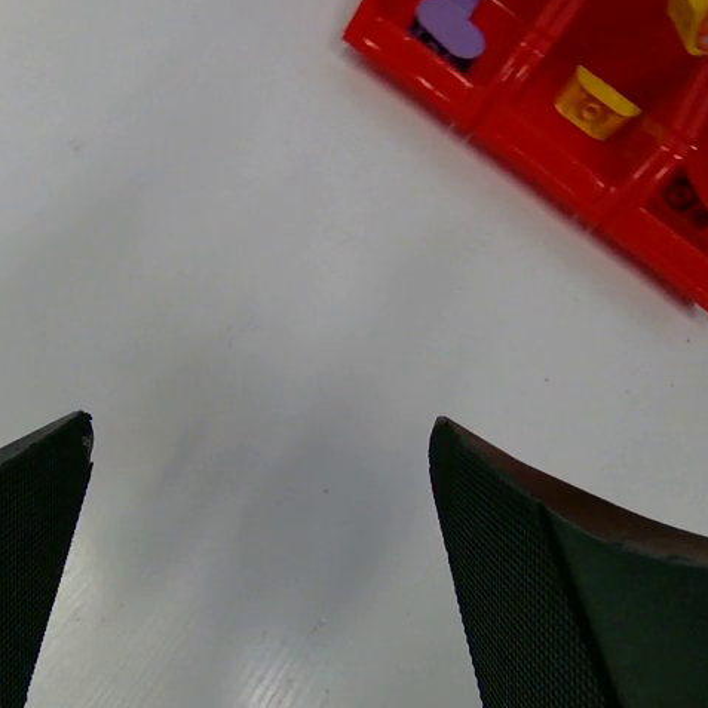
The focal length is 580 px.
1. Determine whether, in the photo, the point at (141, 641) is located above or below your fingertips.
below
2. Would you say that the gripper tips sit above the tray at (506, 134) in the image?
no
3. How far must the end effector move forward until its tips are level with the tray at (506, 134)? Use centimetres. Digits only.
31.7
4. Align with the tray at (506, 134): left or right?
right
